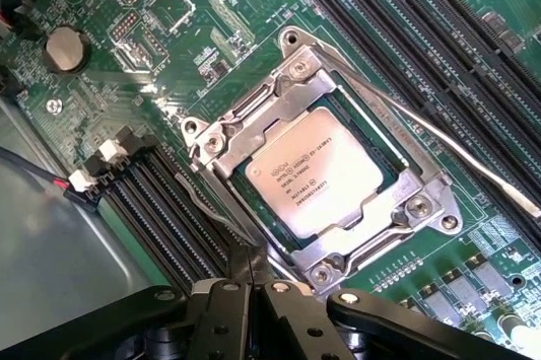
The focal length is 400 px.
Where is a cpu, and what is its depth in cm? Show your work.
Location: (328, 170)
Edge pixels: (277, 133), (352, 217)
Apparent size = √((352 - 277)² + (217 - 133)²) = 113 px
Real size ≈ 4.4 cm
Distance from the camera = focal length · real size / apparent size = 400 · 4.4 / 113 = 15.6 cm
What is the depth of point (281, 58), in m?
0.163
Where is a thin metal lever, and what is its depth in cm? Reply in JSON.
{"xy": [466, 155], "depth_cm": 14.6}
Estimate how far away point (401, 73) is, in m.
0.148
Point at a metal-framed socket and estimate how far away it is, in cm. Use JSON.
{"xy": [226, 131], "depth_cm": 16.8}
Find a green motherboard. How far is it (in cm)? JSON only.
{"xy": [187, 15], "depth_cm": 17.2}
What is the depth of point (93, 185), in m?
0.175
